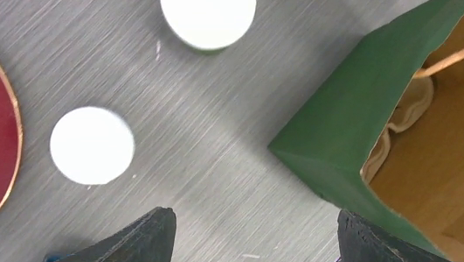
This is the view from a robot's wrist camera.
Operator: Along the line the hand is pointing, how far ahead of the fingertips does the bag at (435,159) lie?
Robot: 15.6 cm
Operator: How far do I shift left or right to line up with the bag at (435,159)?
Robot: Right 18.6 cm
